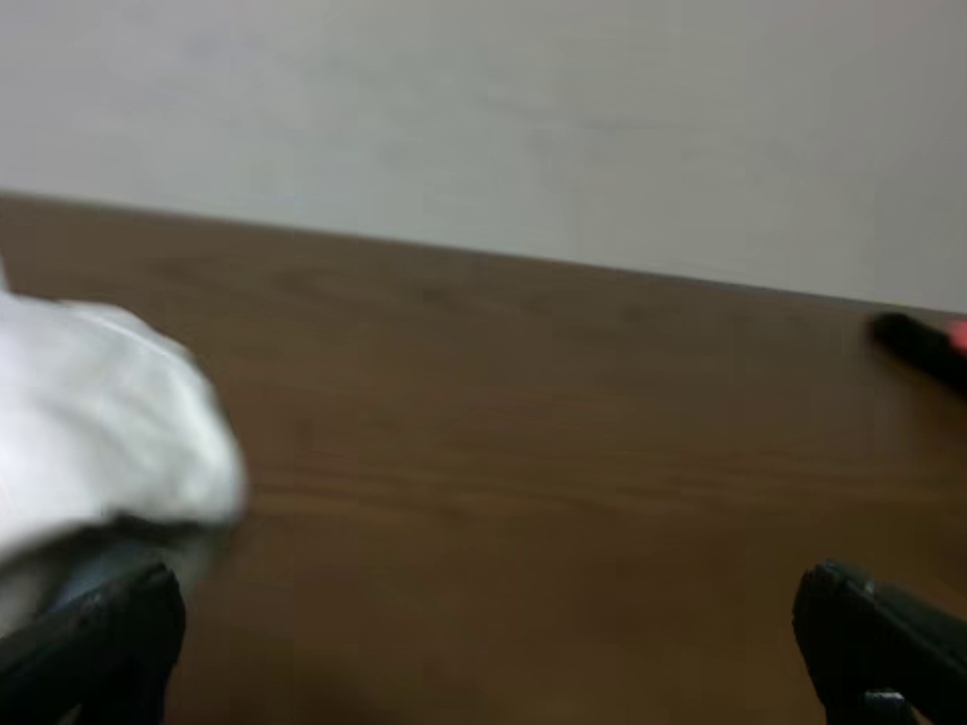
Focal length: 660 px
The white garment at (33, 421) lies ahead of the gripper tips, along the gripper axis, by nine centimetres.
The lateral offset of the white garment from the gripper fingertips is thirteen centimetres to the left.
